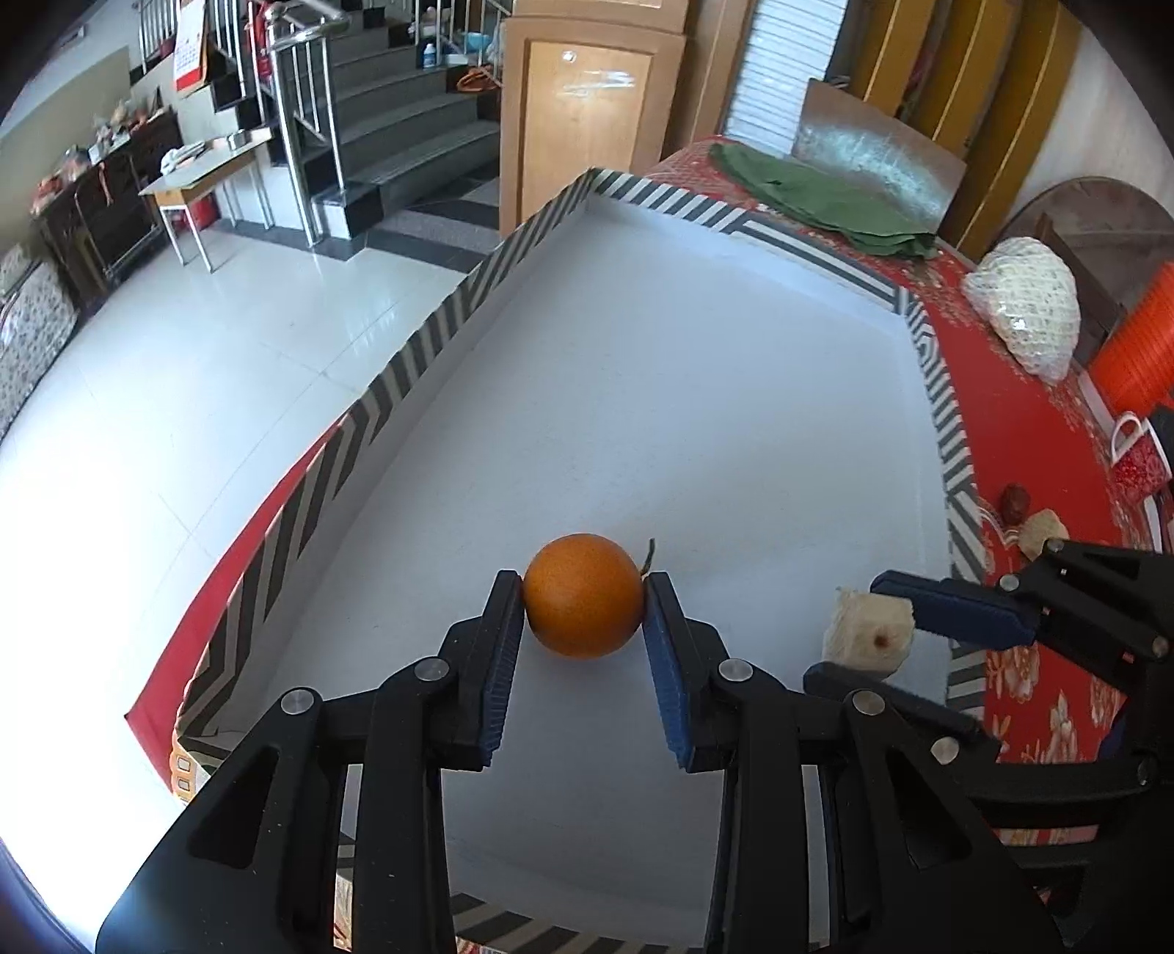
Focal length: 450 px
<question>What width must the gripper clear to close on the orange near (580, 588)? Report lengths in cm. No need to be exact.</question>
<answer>3 centimetres</answer>
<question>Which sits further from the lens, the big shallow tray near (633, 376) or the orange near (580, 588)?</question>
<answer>The big shallow tray</answer>
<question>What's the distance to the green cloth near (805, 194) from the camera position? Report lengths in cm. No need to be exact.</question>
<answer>33 centimetres</answer>
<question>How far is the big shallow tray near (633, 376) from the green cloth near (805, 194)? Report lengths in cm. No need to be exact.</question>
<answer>33 centimetres</answer>
